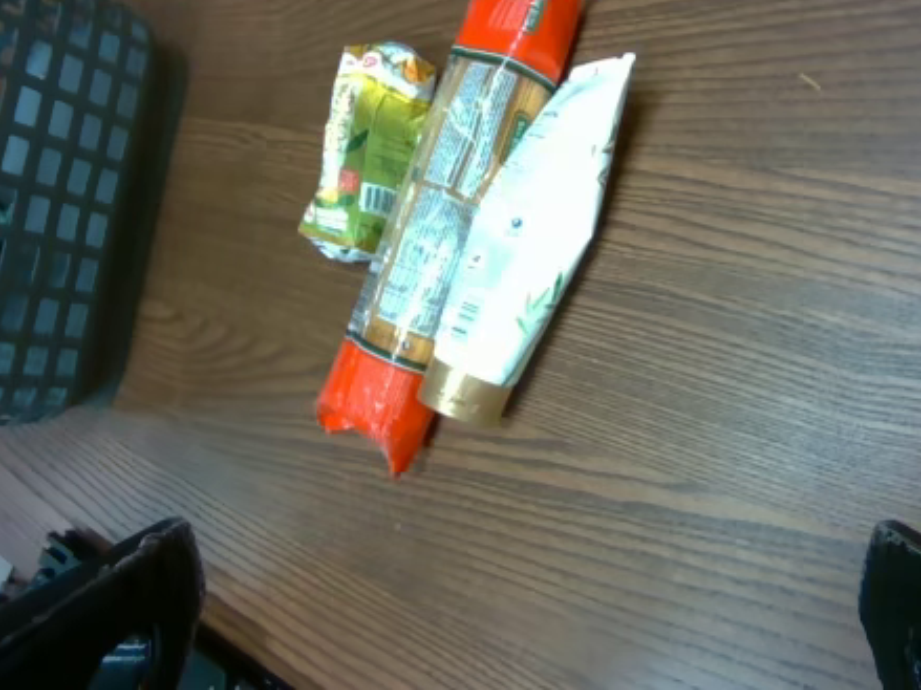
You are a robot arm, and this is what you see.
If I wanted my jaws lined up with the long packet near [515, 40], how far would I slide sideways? Left: 0.4 inches.
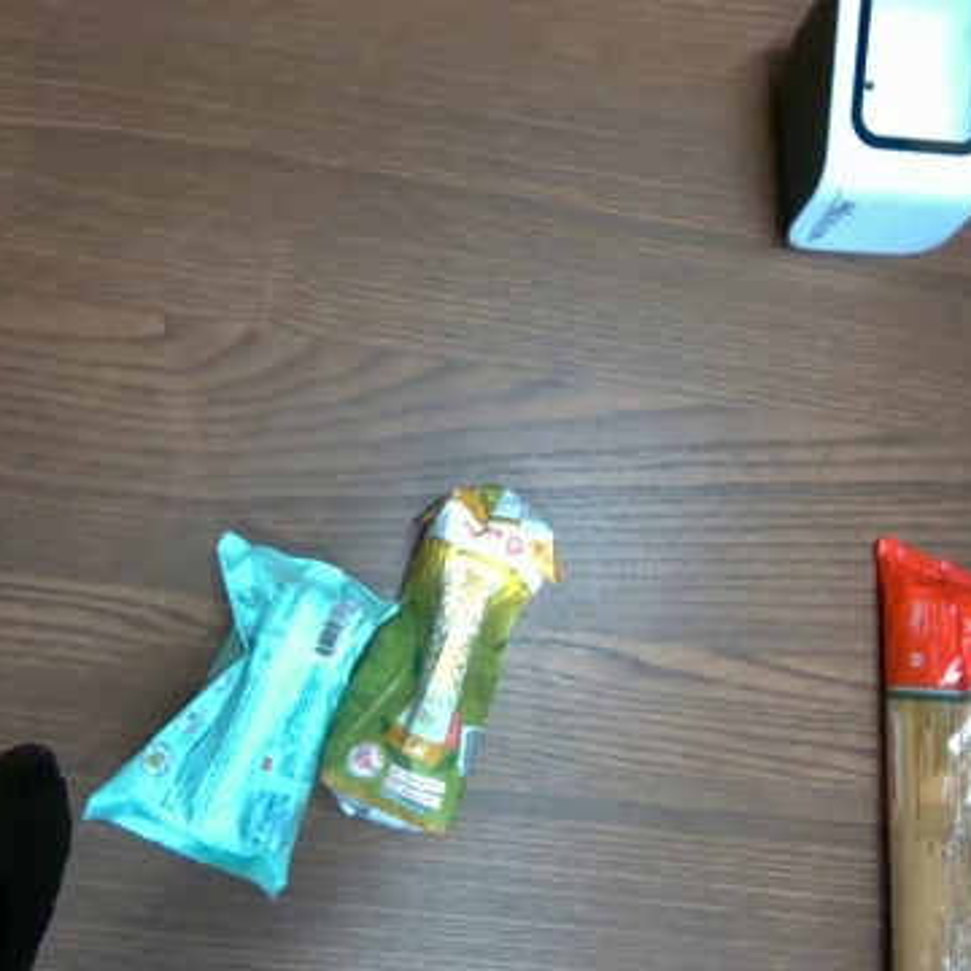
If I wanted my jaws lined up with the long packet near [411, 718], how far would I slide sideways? Left: 1.6 inches.
